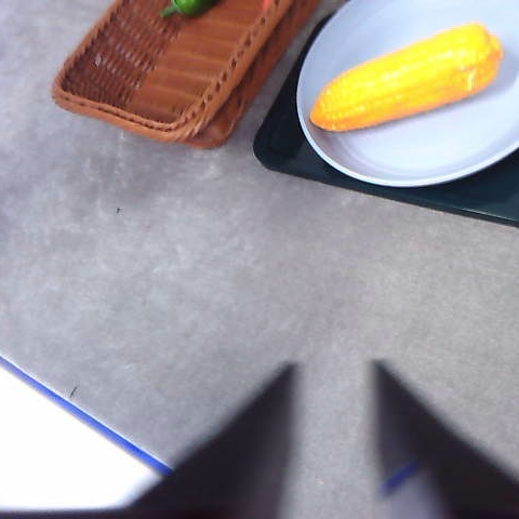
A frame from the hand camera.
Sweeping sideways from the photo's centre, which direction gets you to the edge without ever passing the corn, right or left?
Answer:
left
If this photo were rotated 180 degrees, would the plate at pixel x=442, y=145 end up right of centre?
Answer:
no
